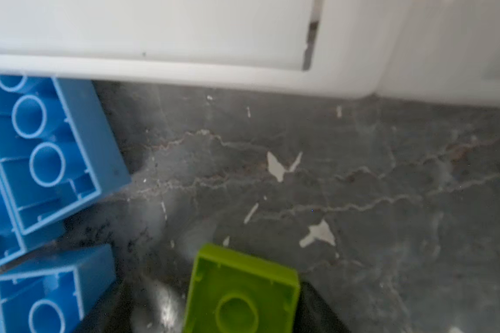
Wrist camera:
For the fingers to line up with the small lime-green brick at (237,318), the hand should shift 0.3 in right.
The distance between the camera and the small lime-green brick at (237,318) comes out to 3.4 in.
